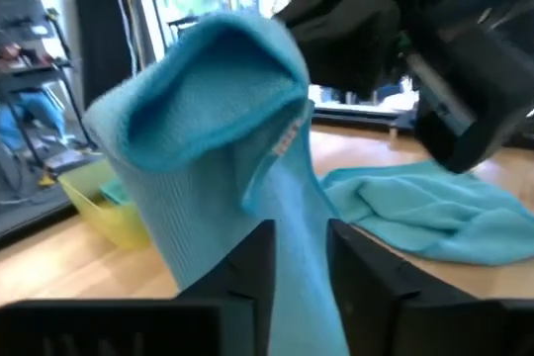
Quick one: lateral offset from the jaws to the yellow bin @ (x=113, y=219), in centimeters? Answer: It comes to 18.9 centimeters left.
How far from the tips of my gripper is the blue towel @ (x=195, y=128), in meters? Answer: Distance is 0.050 meters.
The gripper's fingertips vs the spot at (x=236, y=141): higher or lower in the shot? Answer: The gripper's fingertips are lower in the shot.
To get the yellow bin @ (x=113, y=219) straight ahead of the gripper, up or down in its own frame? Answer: To aim directly at the yellow bin @ (x=113, y=219), the end effector must shift, in its own frame, down.
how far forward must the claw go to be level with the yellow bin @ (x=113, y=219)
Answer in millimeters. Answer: Approximately 235 millimeters.
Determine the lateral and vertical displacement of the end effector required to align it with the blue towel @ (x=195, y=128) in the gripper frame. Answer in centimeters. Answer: It's 3.4 centimeters left and 3.6 centimeters up in the gripper's frame.
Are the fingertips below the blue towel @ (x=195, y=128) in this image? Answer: Yes.
